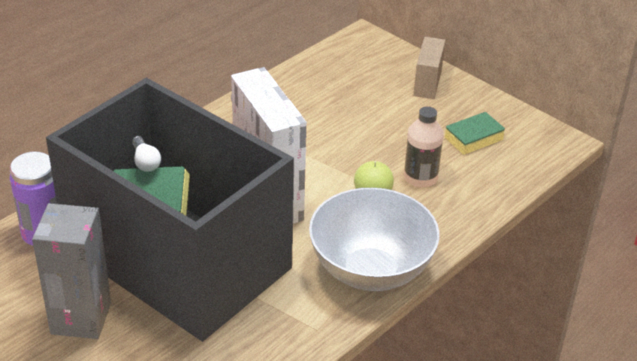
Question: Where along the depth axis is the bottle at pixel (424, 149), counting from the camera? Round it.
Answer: around 6 feet

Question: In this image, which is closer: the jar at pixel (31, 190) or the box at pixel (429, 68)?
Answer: the jar

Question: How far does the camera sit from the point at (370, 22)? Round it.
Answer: around 7 feet

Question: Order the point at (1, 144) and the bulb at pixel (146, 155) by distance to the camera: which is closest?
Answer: the bulb at pixel (146, 155)

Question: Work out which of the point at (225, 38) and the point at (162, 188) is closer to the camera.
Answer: the point at (162, 188)

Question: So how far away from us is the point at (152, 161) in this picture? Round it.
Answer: around 5 feet

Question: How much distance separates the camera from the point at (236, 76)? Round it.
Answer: around 6 feet

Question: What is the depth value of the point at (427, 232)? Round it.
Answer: around 6 feet

